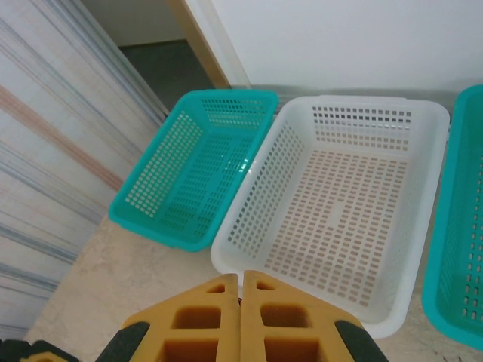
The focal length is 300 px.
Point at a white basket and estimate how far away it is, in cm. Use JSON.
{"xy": [260, 200], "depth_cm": 51.4}
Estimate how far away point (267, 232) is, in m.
0.528
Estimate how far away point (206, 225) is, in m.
0.606
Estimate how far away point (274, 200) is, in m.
0.540
